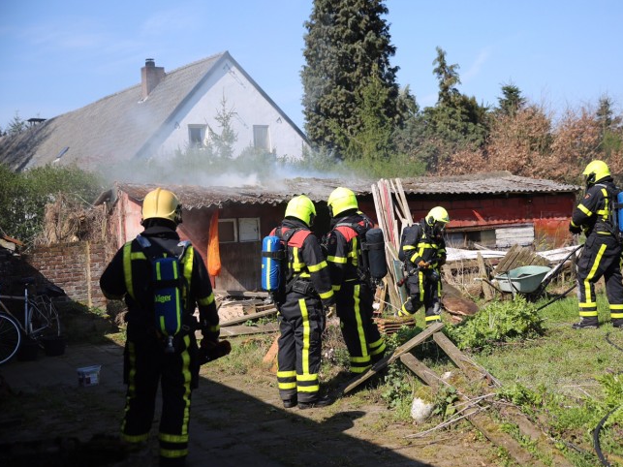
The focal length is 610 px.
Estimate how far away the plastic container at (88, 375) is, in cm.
766.4
